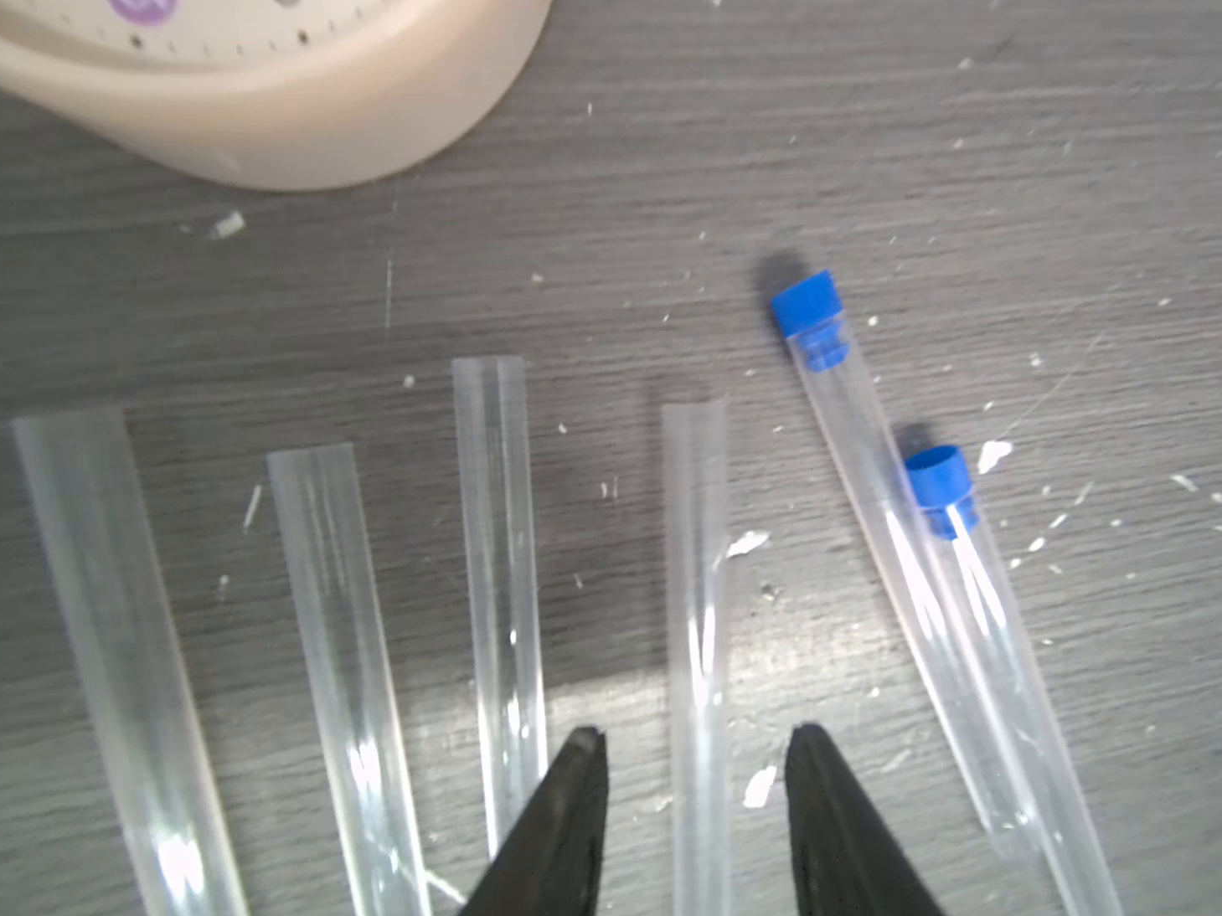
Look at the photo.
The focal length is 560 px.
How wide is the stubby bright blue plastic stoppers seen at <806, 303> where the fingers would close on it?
0.6 inches.

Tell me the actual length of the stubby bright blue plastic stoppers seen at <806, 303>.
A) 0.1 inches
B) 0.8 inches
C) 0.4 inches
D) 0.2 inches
B)

